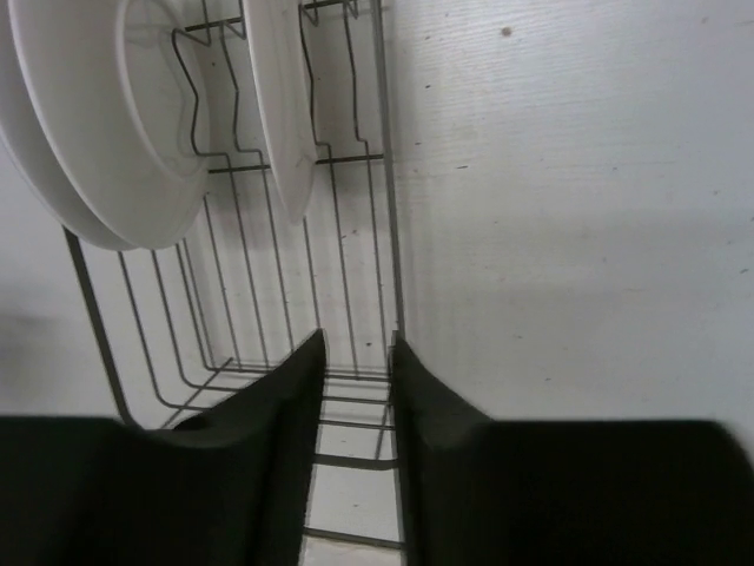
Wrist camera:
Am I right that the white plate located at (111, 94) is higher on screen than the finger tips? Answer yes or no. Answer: Yes.
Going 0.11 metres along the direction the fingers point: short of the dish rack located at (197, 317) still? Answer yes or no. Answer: Yes.
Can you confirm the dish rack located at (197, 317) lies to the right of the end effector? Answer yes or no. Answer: No.
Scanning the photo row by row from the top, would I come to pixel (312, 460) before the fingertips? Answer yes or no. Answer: No.
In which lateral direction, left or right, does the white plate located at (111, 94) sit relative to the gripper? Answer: left
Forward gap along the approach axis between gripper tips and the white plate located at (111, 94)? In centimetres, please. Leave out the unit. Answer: 15.0
